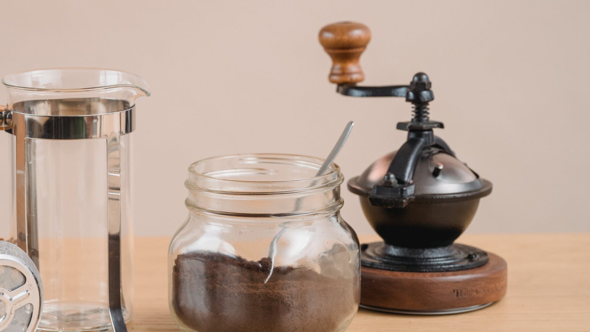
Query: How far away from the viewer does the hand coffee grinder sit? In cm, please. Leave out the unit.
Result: 72.2
